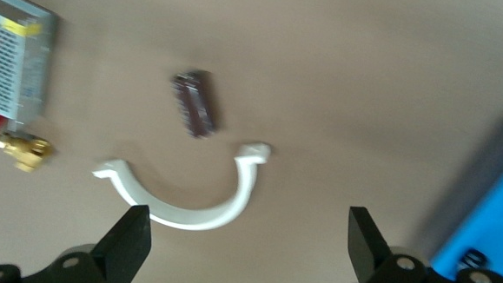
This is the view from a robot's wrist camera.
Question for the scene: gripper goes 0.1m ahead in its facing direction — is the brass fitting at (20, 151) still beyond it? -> Yes
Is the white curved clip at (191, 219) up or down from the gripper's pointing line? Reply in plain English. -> In the end effector's frame, the vertical direction toward the white curved clip at (191, 219) is down.
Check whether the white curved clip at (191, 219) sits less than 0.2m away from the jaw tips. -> No
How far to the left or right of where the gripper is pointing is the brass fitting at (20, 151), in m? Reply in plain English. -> Roughly 0.276m to the left.
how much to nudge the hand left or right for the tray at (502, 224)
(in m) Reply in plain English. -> 0.249m to the right to line up with the tray at (502, 224).
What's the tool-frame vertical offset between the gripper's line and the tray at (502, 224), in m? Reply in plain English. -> Should be 0.084m down.
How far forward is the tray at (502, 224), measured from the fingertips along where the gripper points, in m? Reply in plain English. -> Approximately 0.174m.
